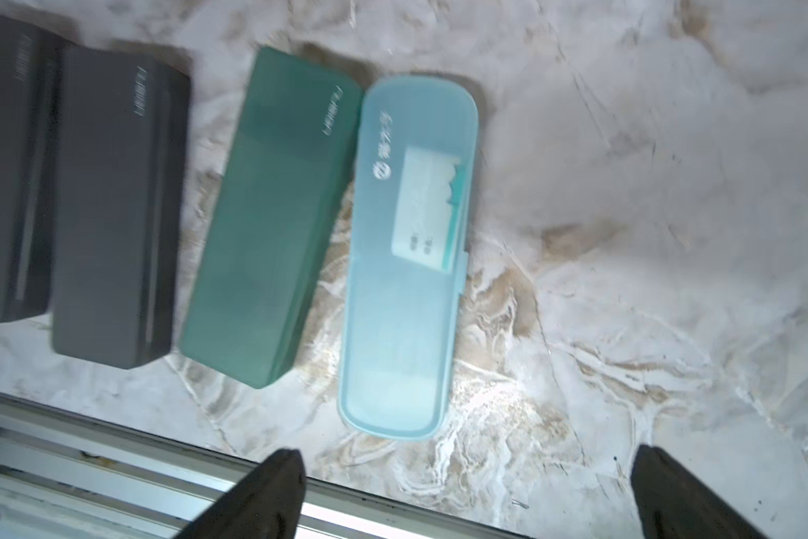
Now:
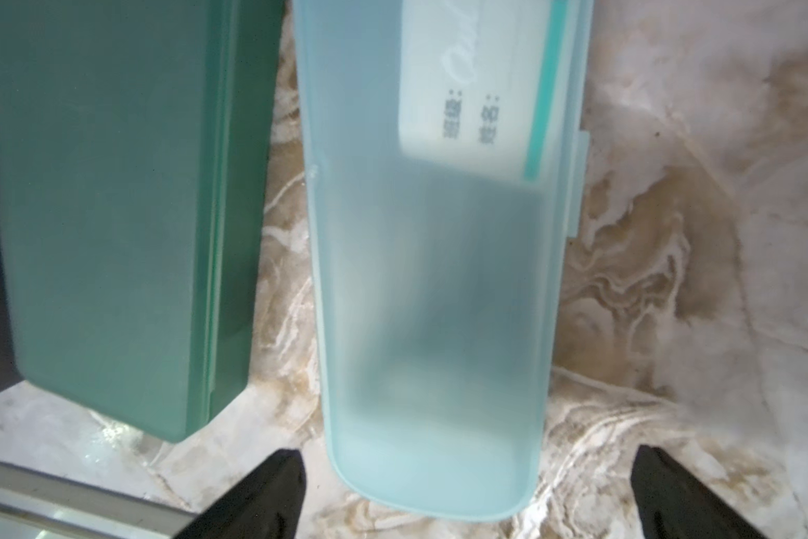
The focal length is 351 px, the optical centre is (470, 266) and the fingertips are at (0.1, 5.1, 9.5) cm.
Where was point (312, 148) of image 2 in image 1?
[354, 247]
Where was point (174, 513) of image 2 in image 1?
[221, 459]
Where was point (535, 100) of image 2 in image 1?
[446, 239]
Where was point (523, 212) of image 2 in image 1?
[441, 282]
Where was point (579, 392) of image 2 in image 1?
[470, 374]
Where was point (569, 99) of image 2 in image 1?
[458, 240]
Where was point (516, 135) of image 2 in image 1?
[438, 252]
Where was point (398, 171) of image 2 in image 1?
[390, 261]
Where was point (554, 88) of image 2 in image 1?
[453, 236]
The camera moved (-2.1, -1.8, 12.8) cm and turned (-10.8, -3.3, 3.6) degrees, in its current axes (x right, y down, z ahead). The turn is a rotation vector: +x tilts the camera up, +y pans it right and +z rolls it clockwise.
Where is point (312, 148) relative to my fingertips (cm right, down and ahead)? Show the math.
In image 1: (354, 247)
Lens distortion: small
Corrected for the turn = (354, 247) rotated by (10.8, 3.3, -3.6) degrees = (370, 187)
Shift in x = 370 - 312 = 58 px
Pixels from centre = 370 - 470 = -100 px
Depth = (focal length × move right - pixels from centre × move ahead) / shift = (351 × (-2.1) - (-100) × 12.8) / 58 = (-737.1 - (-1280)) / 58 = 542.9 / 58 = 9.4 cm
Right of the camera ≈ -4.2 cm
Down from the camera ≈ -2.9 cm
Offset = (right, down, depth) - fingertips = (-4.2, -2.9, 9.4) - (0.1, 5.1, 9.5) = (-4.3, -8.0, -0.1) cm
Between the fingers? no
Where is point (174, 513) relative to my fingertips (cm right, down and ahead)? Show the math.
In image 1: (221, 459)
Lens distortion: small
Corrected for the turn = (221, 459) rotated by (10.8, 3.3, -3.6) degrees = (277, 388)
Shift in y = 388 - 513 = -125 px
Pixels from centre = 388 - 266 = 122 px
Depth = (focal length × move down - pixels from centre × move ahead) / shift = (351 × (-1.8) - 122 × 12.8) / (-125) = (-631.8 - 1561.6) / (-125) = -2193.4 / (-125) = 17.5 cm
Right of the camera ≈ -14.8 cm
Down from the camera ≈ 11.5 cm
Offset = (right, down, depth) - fingertips = (-14.8, 11.5, 17.5) - (0.1, 5.1, 9.5) = (-14.9, 6.4, 8.0) cm
Between the fingers? no
